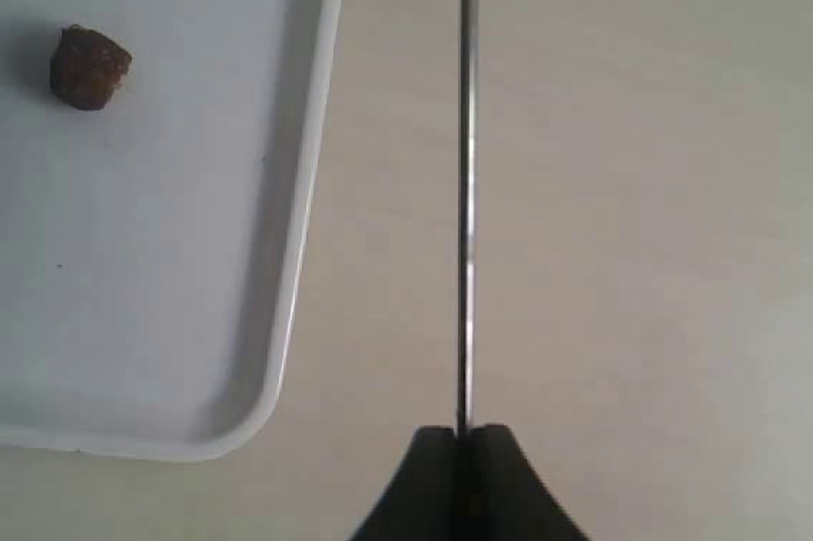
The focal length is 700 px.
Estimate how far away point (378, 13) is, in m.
0.27
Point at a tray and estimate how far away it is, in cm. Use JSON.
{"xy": [286, 296], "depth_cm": 25.3}
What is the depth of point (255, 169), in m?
0.26
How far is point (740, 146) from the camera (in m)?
0.29
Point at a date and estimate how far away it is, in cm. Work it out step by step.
Location: (90, 67)
Endpoints: (73, 107), (101, 33)
Apparent size = √((101 − 73)² + (107 − 33)²) = 79 px
Real size ≈ 2.7 cm
Depth = focal length × real size ÷ apparent size = 700 × 2.7 ÷ 79 = 23.9 cm
